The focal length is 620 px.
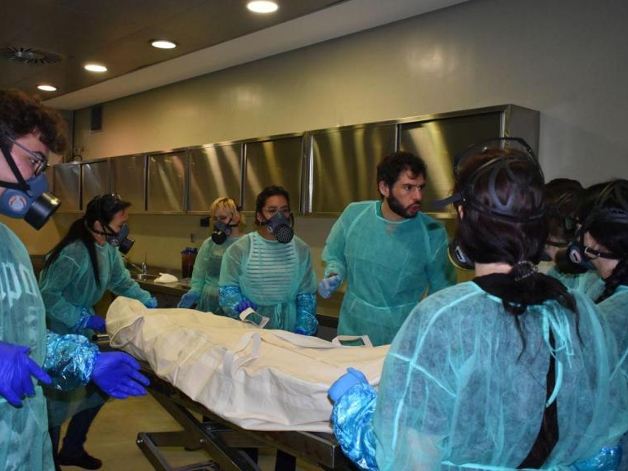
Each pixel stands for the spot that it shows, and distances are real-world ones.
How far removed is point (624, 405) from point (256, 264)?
253 centimetres

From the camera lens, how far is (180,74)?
652 cm

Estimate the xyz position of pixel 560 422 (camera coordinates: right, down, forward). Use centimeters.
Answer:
(52, 40, 135)

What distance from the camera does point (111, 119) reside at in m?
7.92

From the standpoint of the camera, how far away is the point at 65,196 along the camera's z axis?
800 centimetres

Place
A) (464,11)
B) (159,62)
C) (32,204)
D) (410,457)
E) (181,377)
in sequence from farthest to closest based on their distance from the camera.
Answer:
(159,62)
(464,11)
(181,377)
(32,204)
(410,457)

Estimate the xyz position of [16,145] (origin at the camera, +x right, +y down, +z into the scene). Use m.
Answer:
(-0.82, -0.25, 1.68)

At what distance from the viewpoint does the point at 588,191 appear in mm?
2112

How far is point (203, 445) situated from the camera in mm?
3036

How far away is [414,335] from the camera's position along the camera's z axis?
1322 mm

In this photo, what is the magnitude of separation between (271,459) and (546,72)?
10.1 feet

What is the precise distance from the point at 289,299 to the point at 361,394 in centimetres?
243

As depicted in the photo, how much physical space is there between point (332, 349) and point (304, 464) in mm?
1630

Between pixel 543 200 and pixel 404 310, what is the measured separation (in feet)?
6.80

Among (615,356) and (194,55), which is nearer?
(615,356)

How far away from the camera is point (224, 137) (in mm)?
6305

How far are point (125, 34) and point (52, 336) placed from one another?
9.80 ft

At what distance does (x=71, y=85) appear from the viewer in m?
6.16

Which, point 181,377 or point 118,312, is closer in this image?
point 181,377

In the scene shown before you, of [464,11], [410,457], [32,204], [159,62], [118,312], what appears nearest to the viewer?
[410,457]

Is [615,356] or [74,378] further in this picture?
[74,378]

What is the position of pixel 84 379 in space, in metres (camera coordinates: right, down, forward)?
(-0.73, 0.46, 1.96)

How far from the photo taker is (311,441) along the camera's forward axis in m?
2.10
